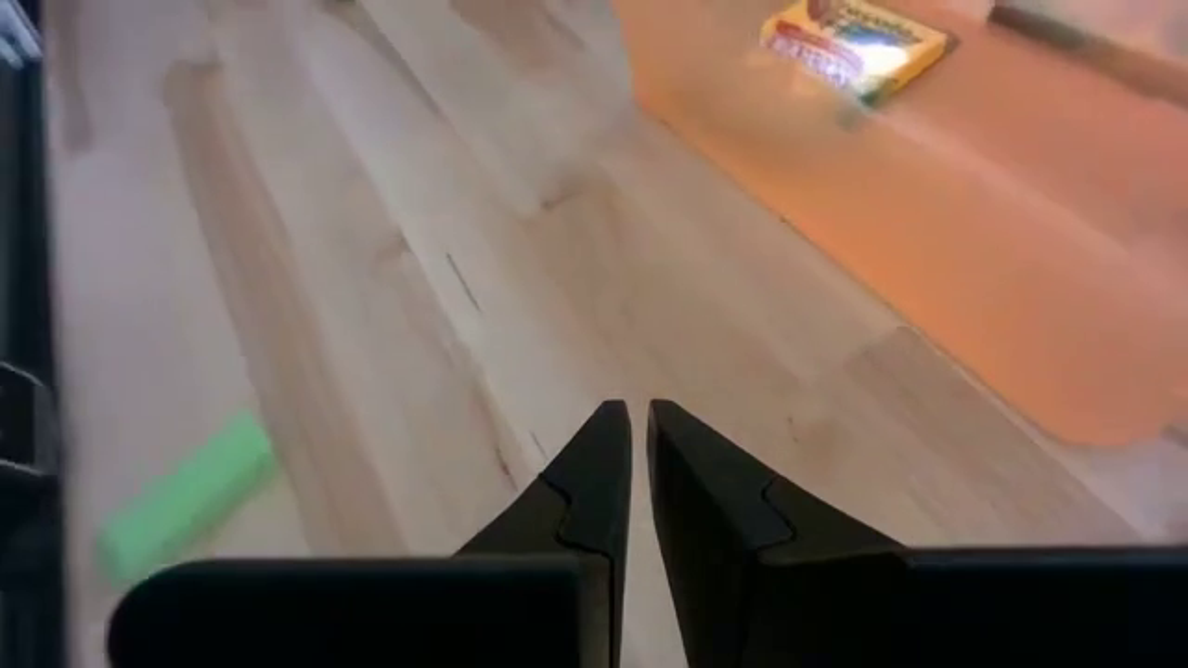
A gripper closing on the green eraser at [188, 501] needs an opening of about 2 centimeters.
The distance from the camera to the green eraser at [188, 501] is 19 centimeters.
